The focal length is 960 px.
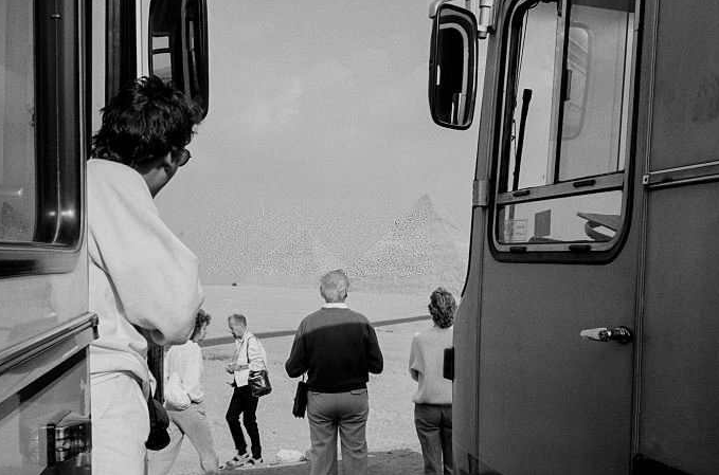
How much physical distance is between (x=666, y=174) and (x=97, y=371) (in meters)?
1.46

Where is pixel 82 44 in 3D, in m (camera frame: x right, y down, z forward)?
(-0.59, -0.41, 2.02)

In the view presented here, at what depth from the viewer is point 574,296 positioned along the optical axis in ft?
8.85

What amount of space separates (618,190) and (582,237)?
0.24 m

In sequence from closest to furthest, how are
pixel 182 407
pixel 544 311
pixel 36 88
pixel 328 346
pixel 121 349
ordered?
pixel 36 88 < pixel 121 349 < pixel 544 311 < pixel 328 346 < pixel 182 407

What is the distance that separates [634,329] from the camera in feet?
7.66

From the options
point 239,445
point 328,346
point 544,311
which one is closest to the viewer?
point 544,311

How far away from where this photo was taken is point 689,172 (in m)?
2.17

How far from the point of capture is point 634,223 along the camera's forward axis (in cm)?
239

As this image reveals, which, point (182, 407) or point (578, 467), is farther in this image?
point (182, 407)

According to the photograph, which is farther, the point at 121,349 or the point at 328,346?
the point at 328,346

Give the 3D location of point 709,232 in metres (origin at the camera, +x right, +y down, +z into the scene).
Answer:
(0.74, -0.01, 2.06)

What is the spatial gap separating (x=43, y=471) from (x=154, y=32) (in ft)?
6.41

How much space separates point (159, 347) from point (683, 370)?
1842mm

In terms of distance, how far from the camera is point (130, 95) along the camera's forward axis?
109 inches

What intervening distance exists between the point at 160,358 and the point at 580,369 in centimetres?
155

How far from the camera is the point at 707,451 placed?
206 centimetres

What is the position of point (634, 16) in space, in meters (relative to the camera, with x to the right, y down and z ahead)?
(0.71, -0.57, 2.52)

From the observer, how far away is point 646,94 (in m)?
2.39

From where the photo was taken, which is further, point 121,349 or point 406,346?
point 406,346

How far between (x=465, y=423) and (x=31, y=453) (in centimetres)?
225

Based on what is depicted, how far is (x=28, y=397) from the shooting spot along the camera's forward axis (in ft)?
5.25

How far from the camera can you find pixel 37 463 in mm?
1670
